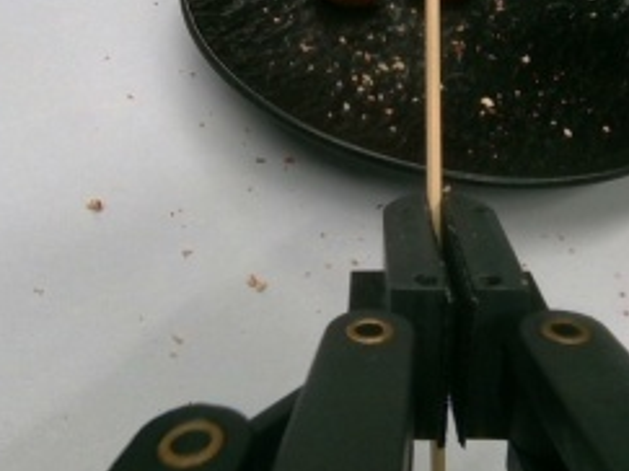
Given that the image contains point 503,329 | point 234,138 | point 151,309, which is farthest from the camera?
point 234,138

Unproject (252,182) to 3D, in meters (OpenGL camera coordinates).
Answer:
(-0.019, 0.017, -0.179)

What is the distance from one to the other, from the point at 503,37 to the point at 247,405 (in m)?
0.168

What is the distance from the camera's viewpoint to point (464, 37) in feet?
0.700

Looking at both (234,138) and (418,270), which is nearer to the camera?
(418,270)

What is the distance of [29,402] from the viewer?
13.9 cm

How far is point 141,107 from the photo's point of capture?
197 mm

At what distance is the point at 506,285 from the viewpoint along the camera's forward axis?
0.074 metres

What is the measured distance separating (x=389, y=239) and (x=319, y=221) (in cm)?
8.0

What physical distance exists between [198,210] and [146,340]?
0.042m

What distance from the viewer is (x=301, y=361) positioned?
0.145 m

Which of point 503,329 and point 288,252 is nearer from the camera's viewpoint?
point 503,329

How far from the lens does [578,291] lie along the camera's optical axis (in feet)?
0.516

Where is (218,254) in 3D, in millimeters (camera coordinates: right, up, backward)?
(-26, -5, -163)

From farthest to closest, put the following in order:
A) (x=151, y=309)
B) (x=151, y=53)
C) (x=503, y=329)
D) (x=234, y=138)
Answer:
1. (x=151, y=53)
2. (x=234, y=138)
3. (x=151, y=309)
4. (x=503, y=329)

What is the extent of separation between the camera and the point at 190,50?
216 mm

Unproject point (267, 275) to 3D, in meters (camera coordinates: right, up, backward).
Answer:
(-0.012, -0.011, -0.159)

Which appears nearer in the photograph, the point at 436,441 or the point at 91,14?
the point at 436,441

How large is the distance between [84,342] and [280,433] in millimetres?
95

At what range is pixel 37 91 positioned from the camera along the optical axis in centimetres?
20.0

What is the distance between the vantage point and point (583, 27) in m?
0.219

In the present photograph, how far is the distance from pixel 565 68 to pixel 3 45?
0.209 metres

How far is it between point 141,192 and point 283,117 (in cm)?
5.0
